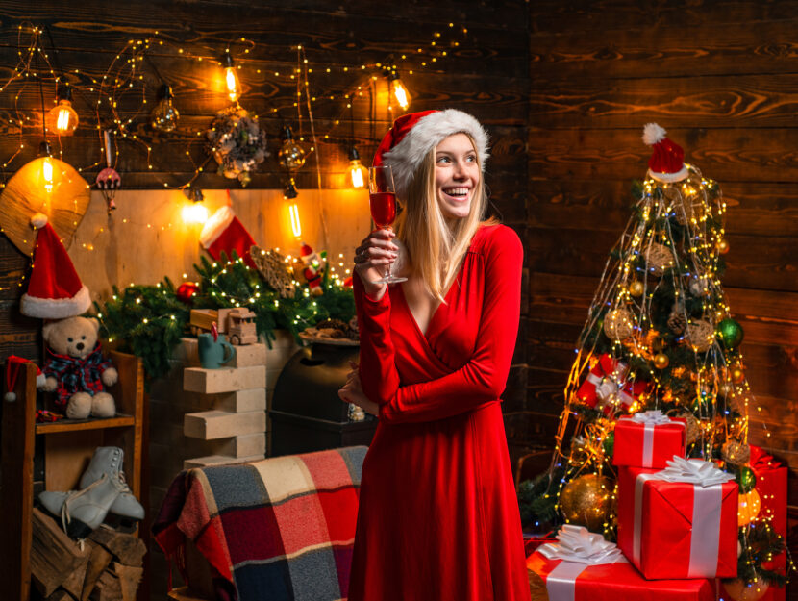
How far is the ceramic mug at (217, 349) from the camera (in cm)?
367.2
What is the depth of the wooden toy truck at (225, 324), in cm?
374.0
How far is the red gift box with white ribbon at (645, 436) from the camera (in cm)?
334.6
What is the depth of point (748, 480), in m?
3.473
